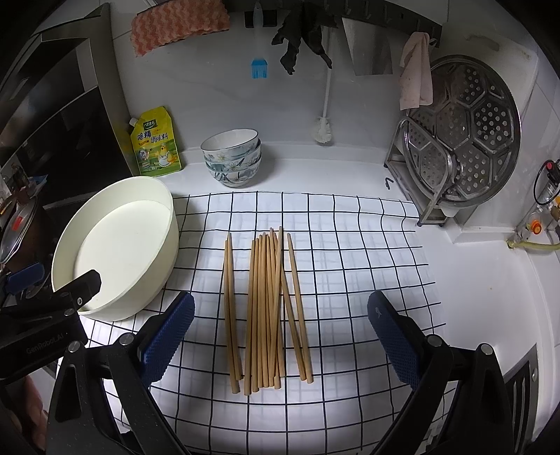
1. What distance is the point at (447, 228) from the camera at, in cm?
37.2
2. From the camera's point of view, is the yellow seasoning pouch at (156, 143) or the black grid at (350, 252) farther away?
yellow seasoning pouch
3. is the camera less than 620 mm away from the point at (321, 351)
yep
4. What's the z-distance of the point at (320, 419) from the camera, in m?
0.193
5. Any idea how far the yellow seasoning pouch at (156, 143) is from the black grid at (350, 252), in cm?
50.6
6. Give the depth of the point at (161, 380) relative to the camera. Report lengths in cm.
21.2
